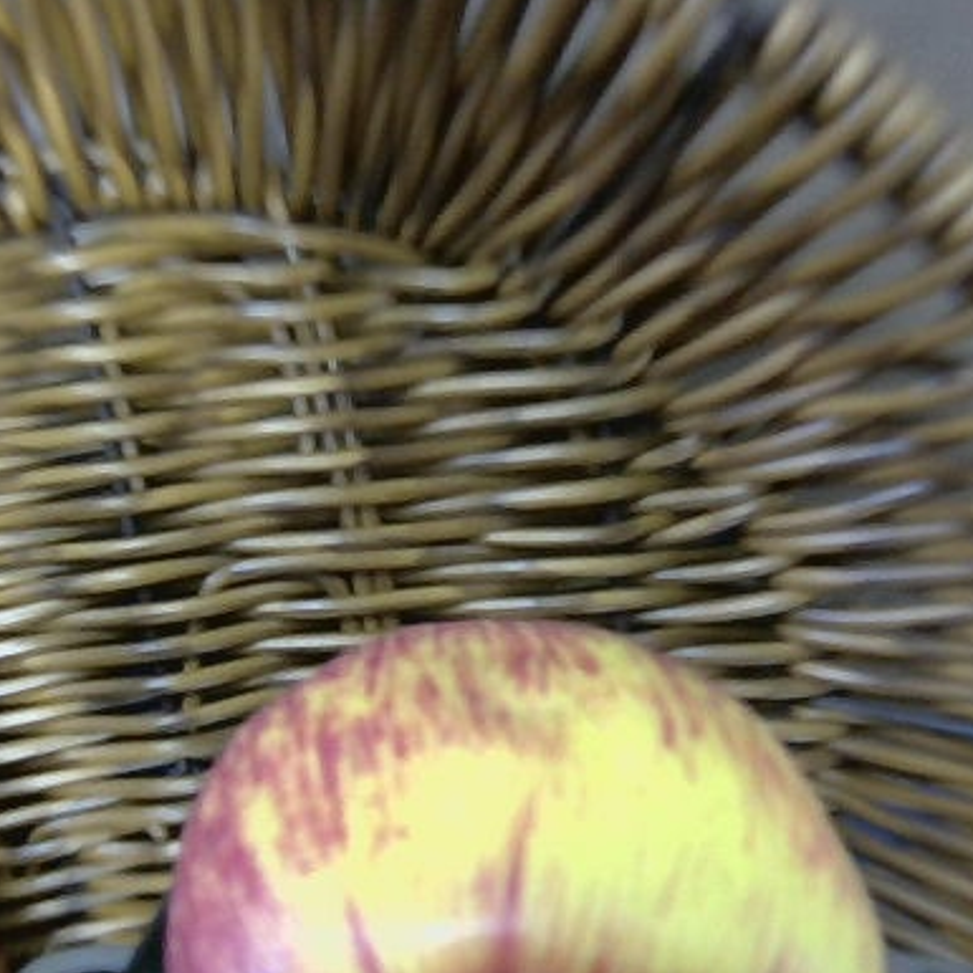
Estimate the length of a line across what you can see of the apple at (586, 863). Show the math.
True span ≈ 6.0 cm
Opposite edges: (178, 863), (852, 863)
Span in pixels = 852 - 178 = 674 px
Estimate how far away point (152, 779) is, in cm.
17.1
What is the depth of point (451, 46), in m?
0.126
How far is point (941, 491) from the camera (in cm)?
14.0
